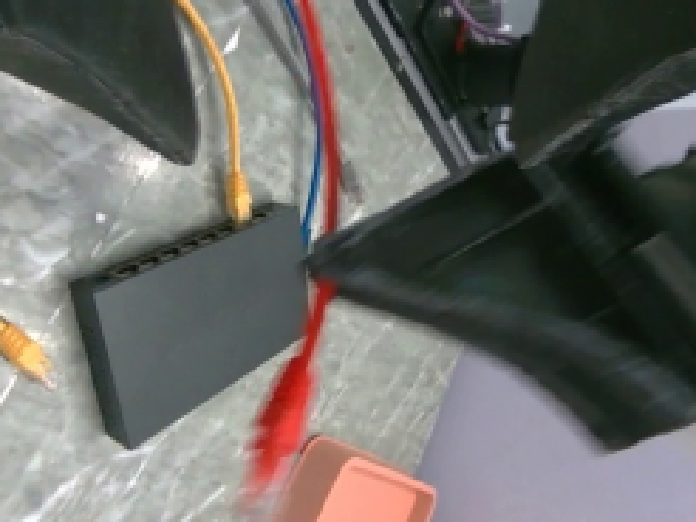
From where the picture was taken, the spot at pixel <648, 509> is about 62.5cm away.
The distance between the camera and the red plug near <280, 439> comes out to 15.1cm.
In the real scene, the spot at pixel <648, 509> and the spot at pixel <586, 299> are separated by 55.1cm, point to point.
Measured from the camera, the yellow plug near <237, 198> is 37.7cm away.
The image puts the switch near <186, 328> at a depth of 35.4cm.
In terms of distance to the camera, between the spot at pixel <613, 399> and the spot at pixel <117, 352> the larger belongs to the spot at pixel <117, 352>.
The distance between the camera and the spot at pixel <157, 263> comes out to 33.2cm.
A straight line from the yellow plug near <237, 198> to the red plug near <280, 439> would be 24.7cm long.
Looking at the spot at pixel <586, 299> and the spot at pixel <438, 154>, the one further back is the spot at pixel <438, 154>.
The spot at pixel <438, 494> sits 71.7cm from the camera.
